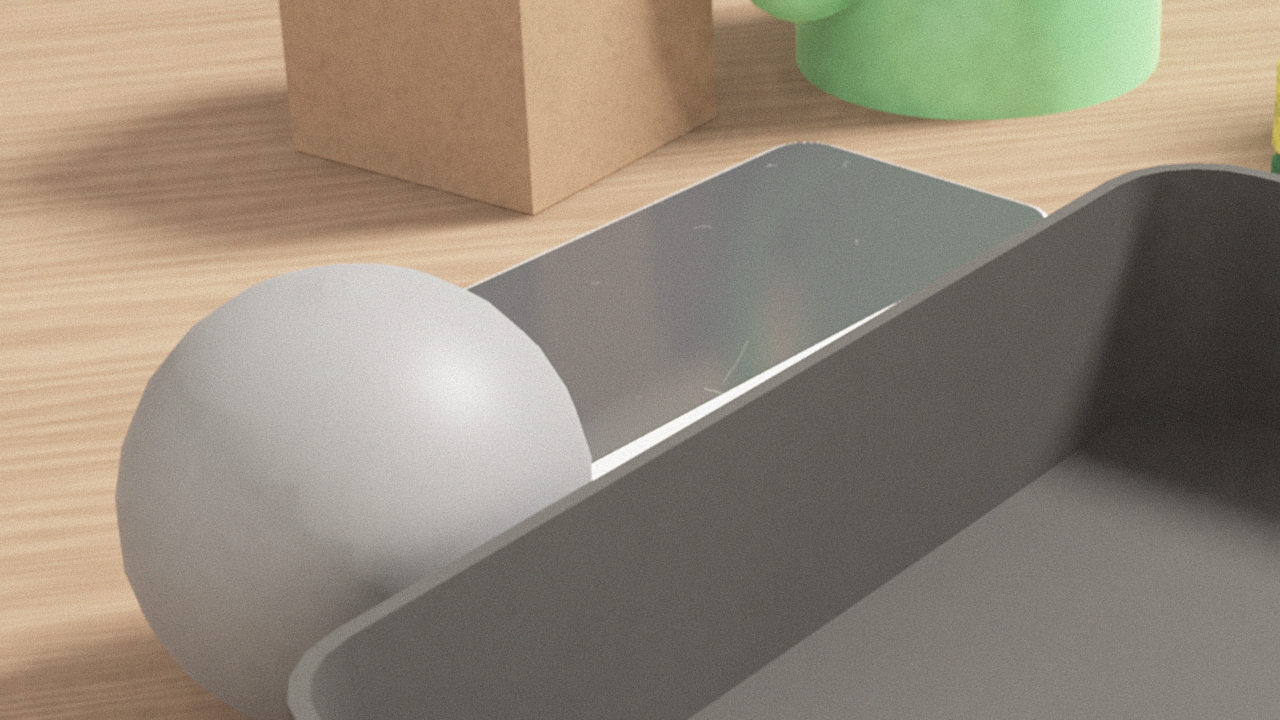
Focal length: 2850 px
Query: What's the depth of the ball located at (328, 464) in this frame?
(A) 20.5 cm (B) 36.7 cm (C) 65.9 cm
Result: (B) 36.7 cm
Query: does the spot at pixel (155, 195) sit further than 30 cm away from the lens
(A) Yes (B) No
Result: (A) Yes
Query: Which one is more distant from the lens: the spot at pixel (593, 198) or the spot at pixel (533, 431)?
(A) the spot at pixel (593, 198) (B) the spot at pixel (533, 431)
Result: (A) the spot at pixel (593, 198)
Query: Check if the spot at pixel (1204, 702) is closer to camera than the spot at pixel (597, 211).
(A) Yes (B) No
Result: (A) Yes
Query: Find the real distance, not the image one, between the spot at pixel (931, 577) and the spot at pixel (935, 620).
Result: 1.2 cm
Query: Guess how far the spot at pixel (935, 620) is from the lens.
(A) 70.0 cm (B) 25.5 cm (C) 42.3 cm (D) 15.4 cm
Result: (C) 42.3 cm
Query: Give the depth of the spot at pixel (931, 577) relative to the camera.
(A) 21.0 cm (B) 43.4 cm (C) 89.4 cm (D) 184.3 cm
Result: (B) 43.4 cm
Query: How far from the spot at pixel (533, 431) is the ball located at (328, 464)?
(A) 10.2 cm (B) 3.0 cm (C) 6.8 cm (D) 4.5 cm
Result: (B) 3.0 cm
